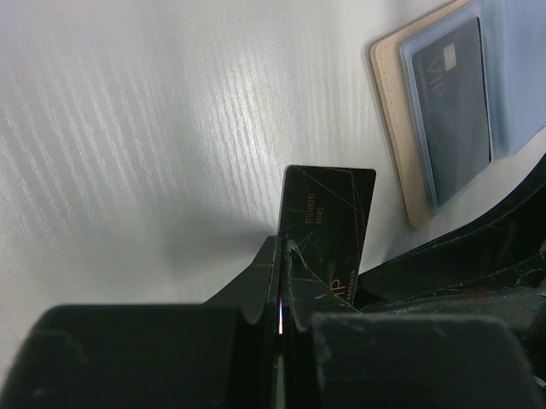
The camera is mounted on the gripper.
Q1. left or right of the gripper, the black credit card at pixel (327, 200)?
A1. Right.

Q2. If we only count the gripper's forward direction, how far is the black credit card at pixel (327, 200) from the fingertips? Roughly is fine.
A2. Approximately 0.02m.

